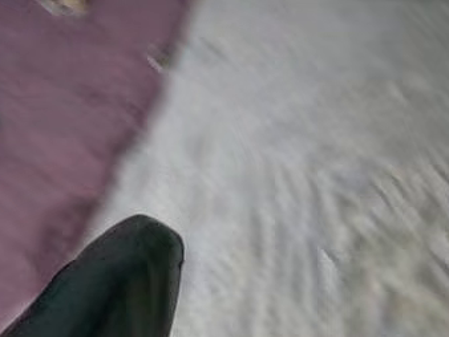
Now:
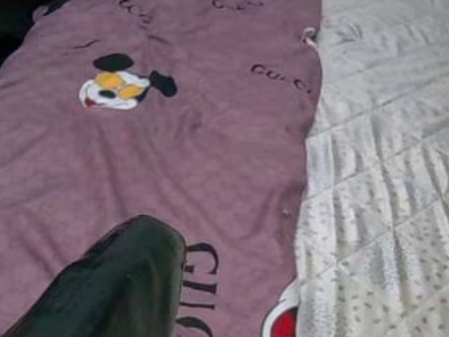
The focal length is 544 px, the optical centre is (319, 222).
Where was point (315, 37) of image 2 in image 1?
[165, 58]
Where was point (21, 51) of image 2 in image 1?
out of view
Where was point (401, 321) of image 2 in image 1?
hidden
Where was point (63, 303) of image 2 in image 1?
on the gripper
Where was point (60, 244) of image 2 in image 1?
out of view
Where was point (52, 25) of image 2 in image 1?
out of view
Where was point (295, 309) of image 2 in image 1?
hidden
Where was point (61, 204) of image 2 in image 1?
out of view
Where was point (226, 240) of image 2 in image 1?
out of view
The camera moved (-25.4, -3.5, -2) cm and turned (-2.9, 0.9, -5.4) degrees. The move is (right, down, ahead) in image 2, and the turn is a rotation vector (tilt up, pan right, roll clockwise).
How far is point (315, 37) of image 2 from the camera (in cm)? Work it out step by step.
Same point in image 1: (165, 58)
Lens distortion: small
Without the rotation = (165, 58) rotated by (2.9, -0.9, 5.4) degrees = (171, 12)
Parallax in x = 171 − 315 = -144 px
Pixels from centre = 171 − 319 = -148 px
Depth = (focal length × move right − pixels from centre × move ahead) / parallax = (544 × (-25.4) − (-148) × (-2)) / (-144) = (-13817.6 − 296) / (-144) = -14113.6 / (-144) = 98.0 cm
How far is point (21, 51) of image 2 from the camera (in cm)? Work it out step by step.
Same point in image 1: out of view, so can't triangulate
Depth ≈ 79.9 cm
